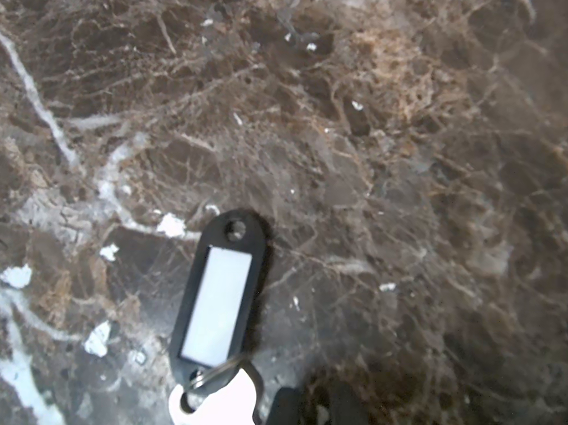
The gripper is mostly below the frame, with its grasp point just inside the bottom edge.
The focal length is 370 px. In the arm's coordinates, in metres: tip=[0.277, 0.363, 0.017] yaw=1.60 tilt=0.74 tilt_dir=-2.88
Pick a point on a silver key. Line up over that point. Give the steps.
Silver key: pixel (221, 419)
Where the gripper would land: (314, 401)
Offset right in the image ≈ -0.027 m
Offset up in the image ≈ -0.005 m
Image right, in the arm's axes = (cos(yaw), sin(yaw)) = (cos(1.60), sin(1.60)) = (-0.029, 1.000)
Image up, in the arm's axes = (-sin(yaw), cos(yaw)) = (-1.000, -0.029)
Move = offset right · image right + offset up · image up = -0.027 · (-0.029, 1.000) + (-0.005) · (-1.000, -0.029) = (0.006, -0.027) m
Target = tip + move = (0.277, 0.363) + (0.006, -0.027) = (0.283, 0.336) m
Distance to move = √(0.006² + (-0.027)²) = 0.028 m
Lined up before moving (within 0.02 m)? 0.028 ≥ 0.02, so no
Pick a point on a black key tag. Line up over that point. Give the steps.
Black key tag: pixel (221, 297)
Where the gripper would land: (314, 401)
Offset right in the image ≈ -0.027 m
Offset up in the image ≈ 0.026 m
Image right, in the arm's axes = (cos(yaw), sin(yaw)) = (cos(1.60), sin(1.60)) = (-0.029, 1.000)
Image up, in the arm's axes = (-sin(yaw), cos(yaw)) = (-1.000, -0.029)
Move = offset right · image right + offset up · image up = -0.027 · (-0.029, 1.000) + 0.026 · (-1.000, -0.029) = (-0.025, -0.028) m
Target = tip + move = (0.277, 0.363) + (-0.025, -0.028) = (0.252, 0.335) m
Distance to move = √((-0.025)² + (-0.028)²) = 0.038 m
Lined up before moving (within 0.02 m)? 0.038 ≥ 0.02, so no
